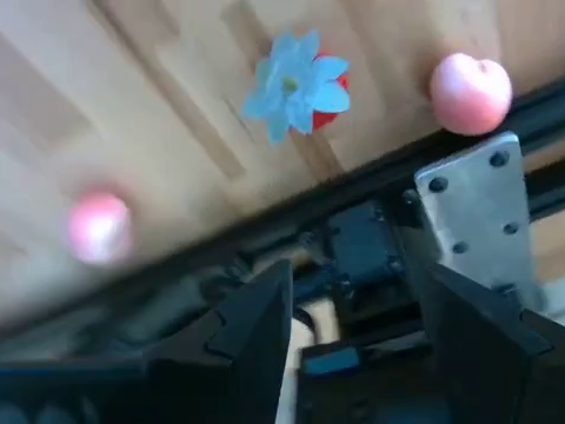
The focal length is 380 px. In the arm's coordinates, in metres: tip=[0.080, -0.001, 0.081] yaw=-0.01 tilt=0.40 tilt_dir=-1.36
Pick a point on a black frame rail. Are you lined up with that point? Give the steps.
Black frame rail: at (413, 161)
Spot straight below the gripper: (334, 112)
Error right in the picture ~ 0.038 m
Error up in the picture ~ -0.022 m
Picture right, in the arm's axes = (cos(yaw), sin(yaw)) = (cos(-0.01), sin(-0.01)) = (1.000, -0.010)
Picture up, in the arm's axes = (-sin(yaw), cos(yaw)) = (0.010, 1.000)
Move = error right * picture right + error up * picture up = 0.038 * (1.000, -0.010) + (-0.022) * (0.010, 1.000) = (0.038, -0.022) m
Target = tip + move = (0.080, -0.001) + (0.038, -0.022) = (0.118, -0.023) m
Distance to move = sqrt(0.038**2 + (-0.022)**2) = 0.044 m
Lined up (within 0.02 m)? 0.044 >= 0.02, so no
